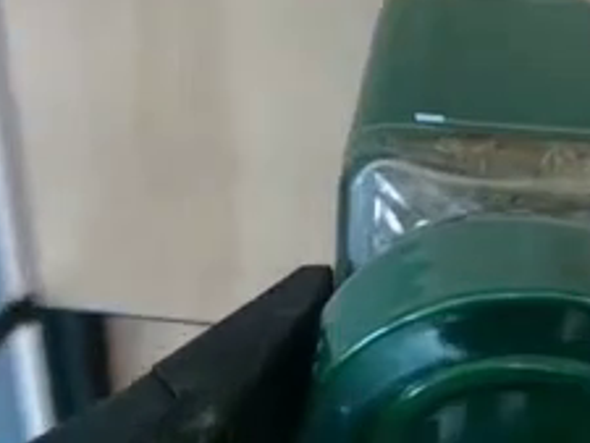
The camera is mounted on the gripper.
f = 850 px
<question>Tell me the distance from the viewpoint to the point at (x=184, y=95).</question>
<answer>Approx. 24.9 centimeters</answer>
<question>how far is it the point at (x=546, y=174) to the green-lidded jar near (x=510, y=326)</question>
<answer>Approx. 2.2 centimeters</answer>
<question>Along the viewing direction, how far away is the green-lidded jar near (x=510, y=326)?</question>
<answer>Approx. 7.1 centimeters</answer>
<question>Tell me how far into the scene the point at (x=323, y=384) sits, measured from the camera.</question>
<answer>Approx. 7.3 centimeters</answer>
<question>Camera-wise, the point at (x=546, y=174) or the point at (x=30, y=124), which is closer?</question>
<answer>The point at (x=546, y=174)</answer>
